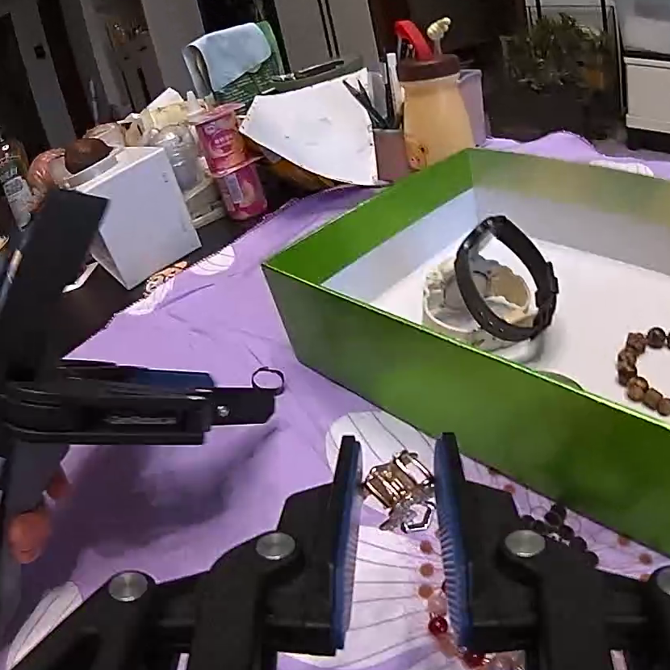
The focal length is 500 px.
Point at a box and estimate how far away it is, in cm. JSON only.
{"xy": [643, 252], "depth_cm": 32.0}
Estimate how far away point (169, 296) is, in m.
0.421
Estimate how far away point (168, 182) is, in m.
0.457
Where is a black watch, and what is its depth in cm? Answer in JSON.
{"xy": [496, 227], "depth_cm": 27.3}
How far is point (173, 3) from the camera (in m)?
2.873
